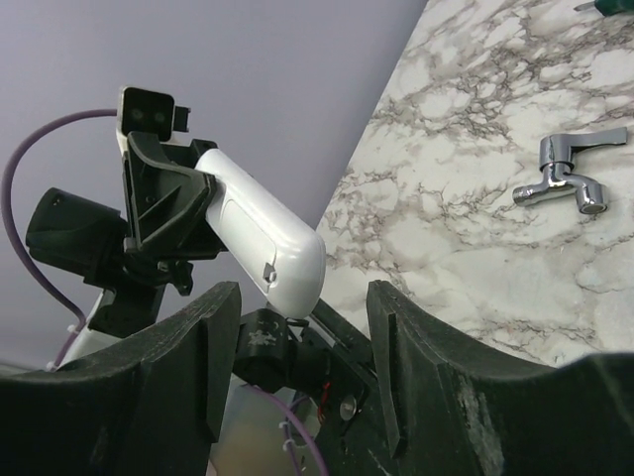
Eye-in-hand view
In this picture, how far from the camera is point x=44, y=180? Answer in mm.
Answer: It's 611 mm away.
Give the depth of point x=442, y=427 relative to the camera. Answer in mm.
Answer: Around 63 mm.
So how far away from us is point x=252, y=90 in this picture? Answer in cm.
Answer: 71 cm, roughly.
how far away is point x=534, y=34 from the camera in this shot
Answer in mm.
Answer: About 473 mm.
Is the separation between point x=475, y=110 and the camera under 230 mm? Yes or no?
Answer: No.
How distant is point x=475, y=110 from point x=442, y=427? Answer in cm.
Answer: It comes to 52 cm.
